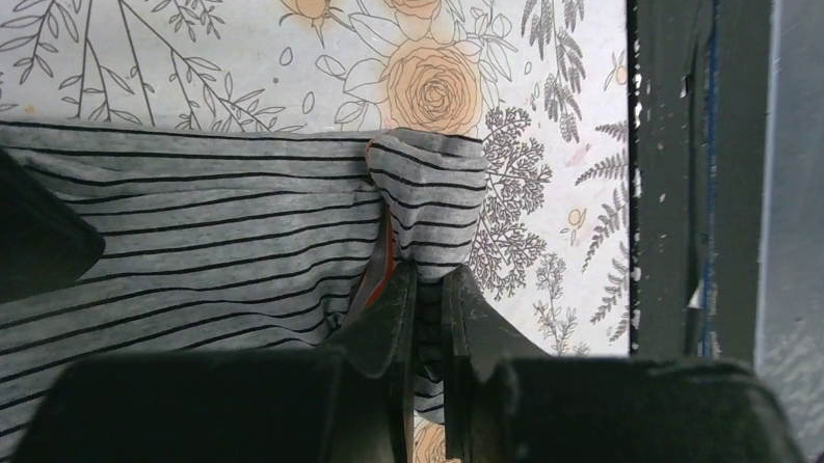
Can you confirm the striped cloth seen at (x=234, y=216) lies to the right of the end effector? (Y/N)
N.
